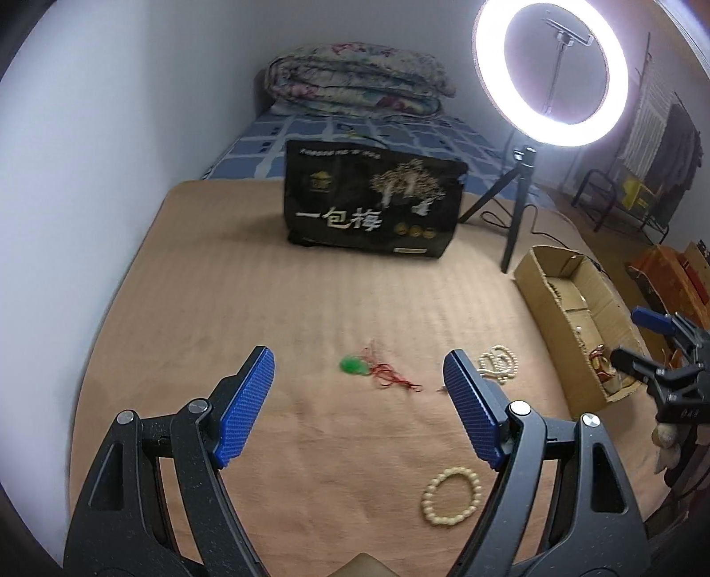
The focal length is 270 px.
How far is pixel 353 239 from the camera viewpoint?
1.223 feet

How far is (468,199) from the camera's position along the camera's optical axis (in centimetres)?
54.8

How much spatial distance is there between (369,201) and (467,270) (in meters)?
0.180

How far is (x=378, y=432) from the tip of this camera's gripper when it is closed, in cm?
14.4

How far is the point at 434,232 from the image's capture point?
1.183 ft

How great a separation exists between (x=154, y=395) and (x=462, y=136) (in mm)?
1289

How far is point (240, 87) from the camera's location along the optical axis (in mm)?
660

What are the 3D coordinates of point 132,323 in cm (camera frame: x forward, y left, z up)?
(25.2, 27.6, -5.4)

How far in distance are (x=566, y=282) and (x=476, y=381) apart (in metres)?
0.463

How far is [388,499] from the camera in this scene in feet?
0.593

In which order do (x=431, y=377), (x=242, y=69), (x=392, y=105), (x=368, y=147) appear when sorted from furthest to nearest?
(x=392, y=105), (x=242, y=69), (x=368, y=147), (x=431, y=377)

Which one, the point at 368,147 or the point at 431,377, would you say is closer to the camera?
the point at 431,377

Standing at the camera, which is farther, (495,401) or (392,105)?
(392,105)

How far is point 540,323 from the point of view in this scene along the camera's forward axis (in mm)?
319

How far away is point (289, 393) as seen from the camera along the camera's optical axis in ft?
0.791

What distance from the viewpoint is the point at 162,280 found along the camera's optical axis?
0.304 meters

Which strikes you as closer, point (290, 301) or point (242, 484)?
point (242, 484)

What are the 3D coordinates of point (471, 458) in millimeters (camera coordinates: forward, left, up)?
(208, -113, -174)

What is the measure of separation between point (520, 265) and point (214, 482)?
1.440ft

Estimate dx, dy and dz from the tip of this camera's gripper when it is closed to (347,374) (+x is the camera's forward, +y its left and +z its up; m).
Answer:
(0.132, 0.008, -0.059)

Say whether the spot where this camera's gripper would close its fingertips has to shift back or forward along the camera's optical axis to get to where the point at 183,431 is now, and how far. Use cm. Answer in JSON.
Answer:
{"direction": "back", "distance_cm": 7.2}

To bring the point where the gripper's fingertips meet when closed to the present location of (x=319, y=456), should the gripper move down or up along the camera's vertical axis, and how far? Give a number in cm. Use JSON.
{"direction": "down", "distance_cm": 12.1}

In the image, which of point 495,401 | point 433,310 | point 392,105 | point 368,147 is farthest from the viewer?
point 392,105

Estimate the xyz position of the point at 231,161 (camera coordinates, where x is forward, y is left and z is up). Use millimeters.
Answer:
(595, 312, 299)

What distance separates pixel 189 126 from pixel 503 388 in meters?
0.717

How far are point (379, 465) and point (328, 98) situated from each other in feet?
3.563

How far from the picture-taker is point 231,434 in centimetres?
6.8
